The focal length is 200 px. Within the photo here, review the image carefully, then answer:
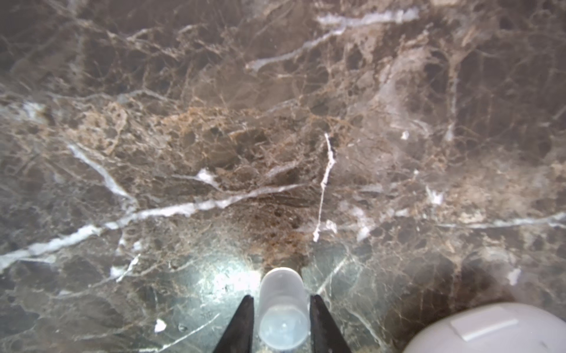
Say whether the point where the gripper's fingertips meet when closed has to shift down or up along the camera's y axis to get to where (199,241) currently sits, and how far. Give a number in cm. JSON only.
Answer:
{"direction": "up", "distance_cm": 1.8}

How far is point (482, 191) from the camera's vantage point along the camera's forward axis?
110 millimetres

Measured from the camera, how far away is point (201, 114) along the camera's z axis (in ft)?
0.312

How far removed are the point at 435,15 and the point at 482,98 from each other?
46 mm

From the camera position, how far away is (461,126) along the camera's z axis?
10.3 cm

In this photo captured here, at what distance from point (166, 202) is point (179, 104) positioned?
0.152 feet

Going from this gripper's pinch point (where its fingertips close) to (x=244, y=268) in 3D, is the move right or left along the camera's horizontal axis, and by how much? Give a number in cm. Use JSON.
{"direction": "left", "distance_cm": 2.0}

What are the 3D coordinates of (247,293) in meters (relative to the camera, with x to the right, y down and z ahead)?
(-0.019, 0.063, 0.115)

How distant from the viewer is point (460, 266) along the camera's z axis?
4.67 inches

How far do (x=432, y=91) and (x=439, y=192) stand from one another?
0.051 m

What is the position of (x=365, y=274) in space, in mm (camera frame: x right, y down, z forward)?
(50, 53, 116)

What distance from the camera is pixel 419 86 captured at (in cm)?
9.8

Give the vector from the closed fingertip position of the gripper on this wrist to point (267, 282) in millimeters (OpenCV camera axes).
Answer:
(-6, 4, 14)

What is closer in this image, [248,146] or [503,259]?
[248,146]

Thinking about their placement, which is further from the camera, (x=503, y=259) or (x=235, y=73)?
(x=503, y=259)

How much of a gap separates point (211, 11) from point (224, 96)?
3.4 cm

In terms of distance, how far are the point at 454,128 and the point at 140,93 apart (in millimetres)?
156

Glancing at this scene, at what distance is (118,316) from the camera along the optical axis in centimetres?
11.4

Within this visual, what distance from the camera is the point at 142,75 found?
0.297 ft

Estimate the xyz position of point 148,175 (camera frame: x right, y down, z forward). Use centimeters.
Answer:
(-6.6, -0.1, 9.9)

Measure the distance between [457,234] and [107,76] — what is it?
7.74 inches

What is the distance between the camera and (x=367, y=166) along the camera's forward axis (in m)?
0.104

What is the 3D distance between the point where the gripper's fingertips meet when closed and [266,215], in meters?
0.034

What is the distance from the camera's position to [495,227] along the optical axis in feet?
0.377
